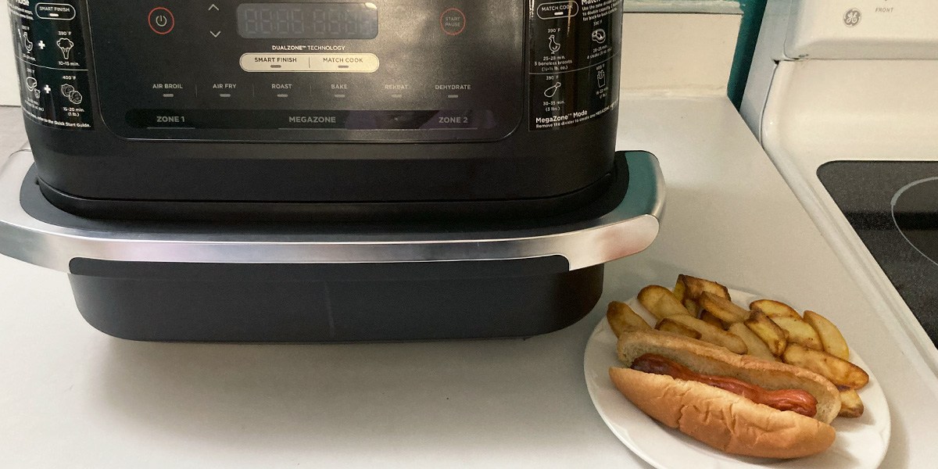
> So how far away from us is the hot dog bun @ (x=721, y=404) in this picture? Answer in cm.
roughly 72.2 cm
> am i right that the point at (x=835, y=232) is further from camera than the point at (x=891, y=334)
yes
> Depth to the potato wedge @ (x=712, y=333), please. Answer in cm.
roughly 80.1 cm
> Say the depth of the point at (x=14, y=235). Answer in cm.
roughly 73.4 cm
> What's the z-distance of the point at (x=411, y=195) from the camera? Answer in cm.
roughly 74.9 cm
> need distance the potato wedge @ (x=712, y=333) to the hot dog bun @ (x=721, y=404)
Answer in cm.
roughly 8.8 cm
